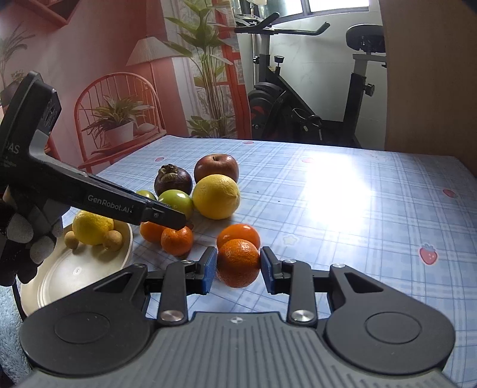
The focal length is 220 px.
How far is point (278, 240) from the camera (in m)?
0.24
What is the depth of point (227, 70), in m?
1.05
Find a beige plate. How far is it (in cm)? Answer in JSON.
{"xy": [67, 271], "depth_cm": 22.9}
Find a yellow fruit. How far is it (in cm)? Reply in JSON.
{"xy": [216, 195], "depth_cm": 25.8}
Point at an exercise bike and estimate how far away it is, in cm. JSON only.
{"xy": [280, 113], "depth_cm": 115.1}
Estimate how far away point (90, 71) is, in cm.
69.3
